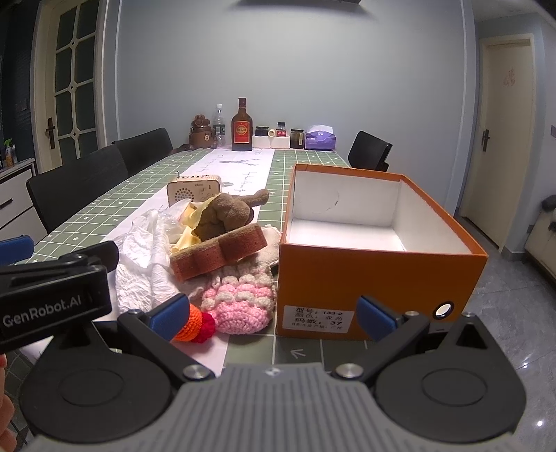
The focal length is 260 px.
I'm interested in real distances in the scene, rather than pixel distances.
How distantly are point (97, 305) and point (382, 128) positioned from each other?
1.445 meters

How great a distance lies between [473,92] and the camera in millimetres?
1035

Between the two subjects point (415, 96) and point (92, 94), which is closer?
point (415, 96)

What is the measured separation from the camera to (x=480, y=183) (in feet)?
6.915

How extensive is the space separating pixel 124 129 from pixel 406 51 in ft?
5.405

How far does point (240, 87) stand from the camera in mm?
1164

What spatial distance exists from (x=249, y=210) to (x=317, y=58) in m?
1.143

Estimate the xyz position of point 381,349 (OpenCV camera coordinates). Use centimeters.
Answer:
(3.1, 3.4, 6.6)

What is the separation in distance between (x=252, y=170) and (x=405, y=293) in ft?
2.343

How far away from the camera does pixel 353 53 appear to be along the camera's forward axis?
1.048 meters

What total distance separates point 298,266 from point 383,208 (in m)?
0.339

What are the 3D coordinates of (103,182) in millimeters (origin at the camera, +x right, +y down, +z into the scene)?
(-538, -161, 682)

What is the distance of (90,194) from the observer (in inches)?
24.56

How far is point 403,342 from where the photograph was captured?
0.224 ft

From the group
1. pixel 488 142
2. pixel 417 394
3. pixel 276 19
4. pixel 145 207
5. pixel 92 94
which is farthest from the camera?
pixel 488 142

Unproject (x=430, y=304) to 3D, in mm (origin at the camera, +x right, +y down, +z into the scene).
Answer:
(158, 72, 224)

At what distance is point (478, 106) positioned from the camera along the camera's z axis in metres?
1.901

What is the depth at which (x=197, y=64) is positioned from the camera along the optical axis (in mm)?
1101

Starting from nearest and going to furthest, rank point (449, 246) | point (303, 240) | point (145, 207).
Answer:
point (449, 246) < point (303, 240) < point (145, 207)

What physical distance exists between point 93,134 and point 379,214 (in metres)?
1.812

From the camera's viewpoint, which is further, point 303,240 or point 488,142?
point 488,142

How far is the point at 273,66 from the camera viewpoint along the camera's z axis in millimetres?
1110

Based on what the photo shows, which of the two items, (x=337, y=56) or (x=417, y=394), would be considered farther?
(x=337, y=56)
